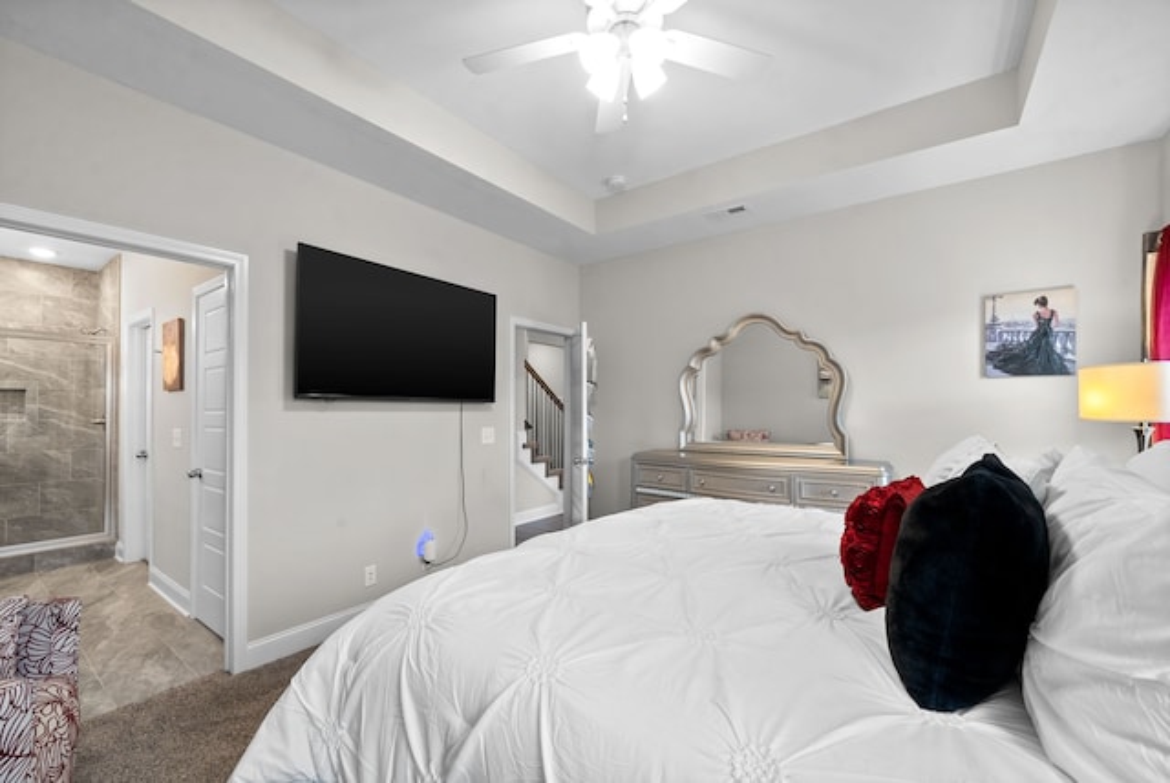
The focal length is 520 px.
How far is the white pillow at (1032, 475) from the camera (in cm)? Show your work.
Opposite edges: (1002, 459), (1061, 459)
Physical span ≈ 17.6 cm
Apparent span = 1061 - 1002 = 59 px
Depth = focal length * physical span / apparent span = 520 * 17.6 / 59 = 155.1 cm
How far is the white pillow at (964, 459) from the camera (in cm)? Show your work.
Opposite edges: (921, 478), (992, 441)
Physical span ≈ 28.8 cm
Apparent span = sqrt((992 - 921)^2 + (478 - 441)^2) = 80 px
Depth = focal length * physical span / apparent span = 520 * 28.8 / 80 = 187.2 cm
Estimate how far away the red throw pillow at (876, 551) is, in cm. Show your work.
Opposite edges: (911, 475), (864, 610)
Physical span ≈ 33.4 cm
Apparent span = sqrt((911 - 864)^2 + (610 - 475)^2) = 143 px
Depth = focal length * physical span / apparent span = 520 * 33.4 / 143 = 121.5 cm
